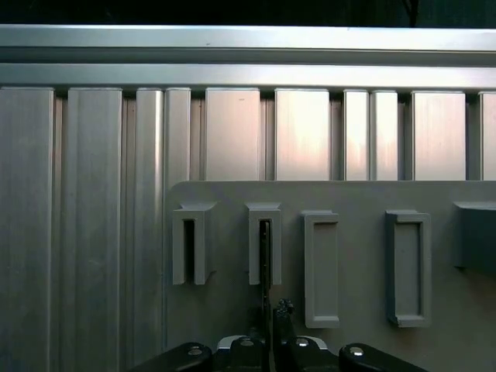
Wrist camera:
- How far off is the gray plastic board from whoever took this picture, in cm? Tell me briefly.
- Close to 16.2 centimeters.
